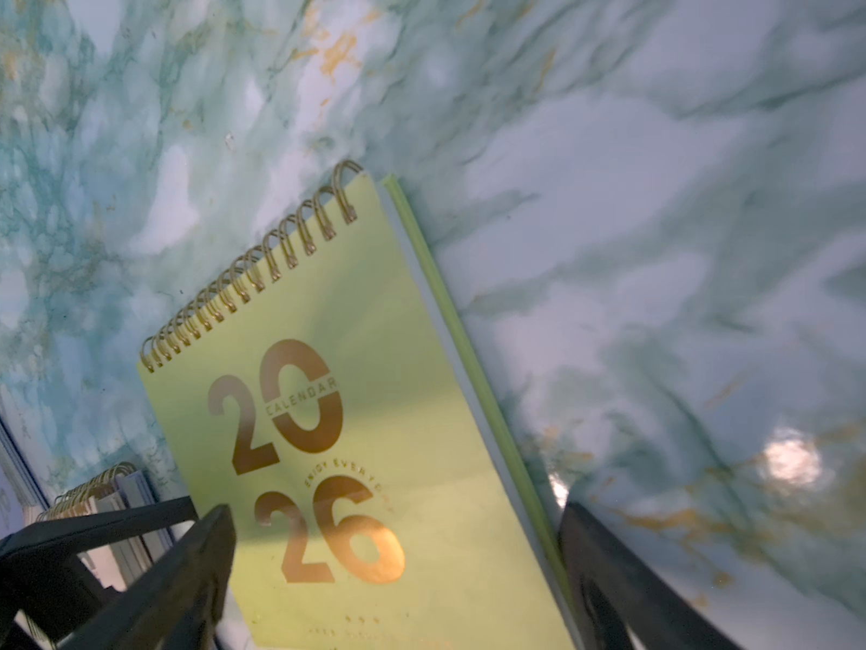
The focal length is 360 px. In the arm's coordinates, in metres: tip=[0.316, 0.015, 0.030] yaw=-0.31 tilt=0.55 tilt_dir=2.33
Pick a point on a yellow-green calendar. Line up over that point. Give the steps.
Yellow-green calendar: pixel (325, 402)
Going straight down, the gripper lands at: (413, 490)
Offset right in the picture ≈ -0.032 m
Offset up in the picture ≈ 0.019 m
Picture right, in the arm's axes = (cos(yaw), sin(yaw)) = (cos(-0.31), sin(-0.31)) = (0.952, -0.305)
Picture up, in the arm's axes = (-sin(yaw), cos(yaw)) = (0.305, 0.952)
Move = offset right × picture right + offset up × picture up = -0.032 × (0.952, -0.305) + 0.019 × (0.305, 0.952) = (-0.025, 0.028) m
New position = tip + move = (0.316, 0.015) + (-0.025, 0.028) = (0.291, 0.043) m
Distance to move = √((-0.025)² + 0.028²) = 0.038 m
Lined up already (within 0.02 m)? 0.038 ≥ 0.02, so no
